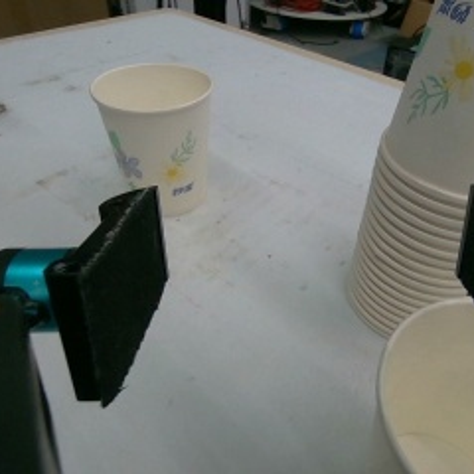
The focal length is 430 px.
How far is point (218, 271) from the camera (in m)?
0.253
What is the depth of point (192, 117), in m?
0.252
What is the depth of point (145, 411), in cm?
18.7
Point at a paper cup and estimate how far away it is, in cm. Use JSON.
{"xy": [149, 95], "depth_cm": 28.8}
